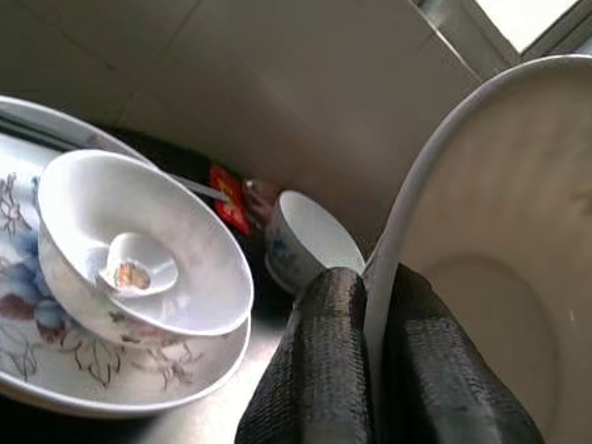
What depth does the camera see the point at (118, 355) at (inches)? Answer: Approximately 11.2 in.
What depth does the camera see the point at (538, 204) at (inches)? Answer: Approximately 5.6 in.
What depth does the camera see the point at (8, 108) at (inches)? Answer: Approximately 13.1 in.
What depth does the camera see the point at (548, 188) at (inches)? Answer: Approximately 5.5 in.
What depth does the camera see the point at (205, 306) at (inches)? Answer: Approximately 12.7 in.
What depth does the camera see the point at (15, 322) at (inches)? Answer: Approximately 10.1 in.
